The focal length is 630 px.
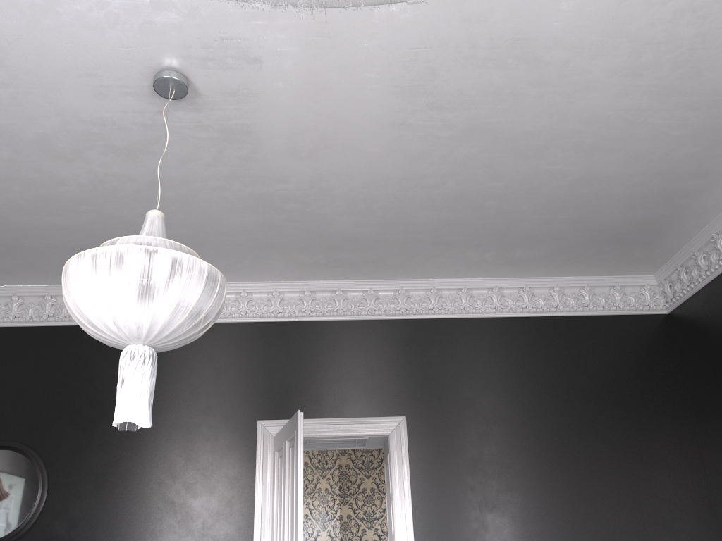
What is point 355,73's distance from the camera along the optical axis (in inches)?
146

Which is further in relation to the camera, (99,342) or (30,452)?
(99,342)

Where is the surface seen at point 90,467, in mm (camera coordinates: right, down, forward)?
(-2429, 1658, 5616)

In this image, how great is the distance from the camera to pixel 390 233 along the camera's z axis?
18.0 feet

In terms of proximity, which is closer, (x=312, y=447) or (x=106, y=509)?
(x=106, y=509)

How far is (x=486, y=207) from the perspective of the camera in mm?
5150

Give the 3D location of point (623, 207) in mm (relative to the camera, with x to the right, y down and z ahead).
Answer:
(2198, -633, 5233)

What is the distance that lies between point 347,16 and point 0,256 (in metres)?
4.10

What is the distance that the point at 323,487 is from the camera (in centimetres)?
1405

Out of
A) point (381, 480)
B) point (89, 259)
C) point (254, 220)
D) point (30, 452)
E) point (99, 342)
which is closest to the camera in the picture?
point (89, 259)

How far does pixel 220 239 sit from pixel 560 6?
333cm

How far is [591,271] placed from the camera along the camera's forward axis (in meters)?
6.37

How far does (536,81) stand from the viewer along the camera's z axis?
3.82 m

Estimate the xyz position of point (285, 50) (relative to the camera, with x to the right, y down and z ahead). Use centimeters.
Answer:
(-42, -131, 352)

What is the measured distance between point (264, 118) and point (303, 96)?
1.10 ft

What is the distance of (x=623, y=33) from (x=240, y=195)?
9.36ft

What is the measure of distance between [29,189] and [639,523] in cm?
582

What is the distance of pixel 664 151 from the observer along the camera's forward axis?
4534 millimetres

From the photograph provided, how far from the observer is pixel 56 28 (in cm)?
332

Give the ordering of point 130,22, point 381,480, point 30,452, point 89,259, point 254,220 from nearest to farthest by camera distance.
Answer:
point 89,259, point 130,22, point 254,220, point 30,452, point 381,480

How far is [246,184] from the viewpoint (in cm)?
472

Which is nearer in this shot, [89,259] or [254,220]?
[89,259]

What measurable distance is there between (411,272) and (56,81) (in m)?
3.61
